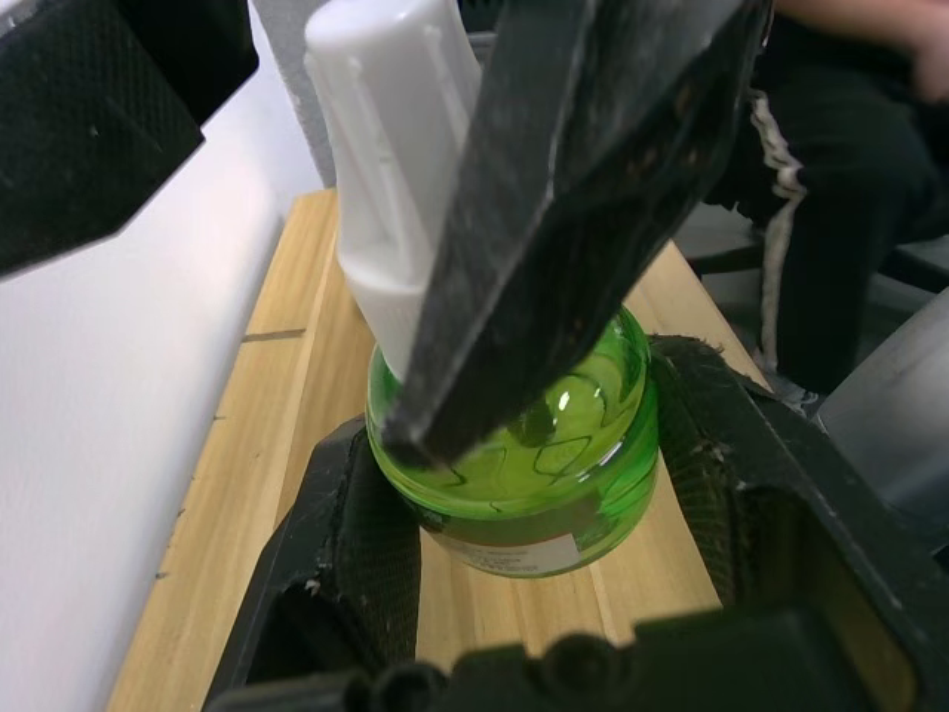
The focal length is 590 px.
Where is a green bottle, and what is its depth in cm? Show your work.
Position in the image: (513, 445)
Endpoints: (384, 475), (657, 429)
Size in the image = sqrt((657 - 384)**2 + (475 - 429)**2) = 277 px
Physical size ~ 3.8 cm
Distance from the camera = focal length * physical size / size in the image = 590 * 3.8 / 277 = 8.1 cm
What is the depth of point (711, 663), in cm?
5.3
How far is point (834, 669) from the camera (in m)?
0.051
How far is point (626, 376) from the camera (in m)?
0.078
